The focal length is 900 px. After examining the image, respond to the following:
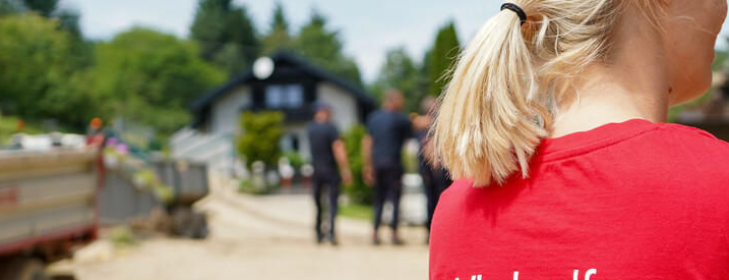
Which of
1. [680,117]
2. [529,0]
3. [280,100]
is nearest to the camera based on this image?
[529,0]

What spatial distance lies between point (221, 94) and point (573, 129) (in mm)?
51751

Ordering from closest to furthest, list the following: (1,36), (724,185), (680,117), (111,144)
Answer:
1. (724,185)
2. (111,144)
3. (680,117)
4. (1,36)

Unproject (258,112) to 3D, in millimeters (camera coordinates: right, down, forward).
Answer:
(-6077, -1578, 52099)

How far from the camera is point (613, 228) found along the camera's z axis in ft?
3.65

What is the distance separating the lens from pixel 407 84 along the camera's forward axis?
75.3 m

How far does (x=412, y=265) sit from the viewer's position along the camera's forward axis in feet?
32.1

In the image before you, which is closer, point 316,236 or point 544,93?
point 544,93

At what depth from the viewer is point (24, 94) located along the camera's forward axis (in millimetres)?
44379

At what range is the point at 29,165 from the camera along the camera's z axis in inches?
217

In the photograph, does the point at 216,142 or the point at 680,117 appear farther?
the point at 216,142

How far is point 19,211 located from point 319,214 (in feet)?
22.3

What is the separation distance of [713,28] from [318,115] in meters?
10.6

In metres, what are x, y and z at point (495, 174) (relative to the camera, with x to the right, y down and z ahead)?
(0.19, 0.05, 1.27)

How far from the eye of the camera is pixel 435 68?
24.2 meters

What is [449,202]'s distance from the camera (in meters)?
1.41

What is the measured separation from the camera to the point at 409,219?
71.9ft

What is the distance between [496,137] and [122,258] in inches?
416

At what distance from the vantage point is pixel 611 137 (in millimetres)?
1160

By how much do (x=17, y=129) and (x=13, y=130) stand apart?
27844mm

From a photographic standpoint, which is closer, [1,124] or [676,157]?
[676,157]

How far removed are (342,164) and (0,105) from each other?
3597 cm

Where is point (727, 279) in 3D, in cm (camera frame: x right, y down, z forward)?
(43, 17, 105)
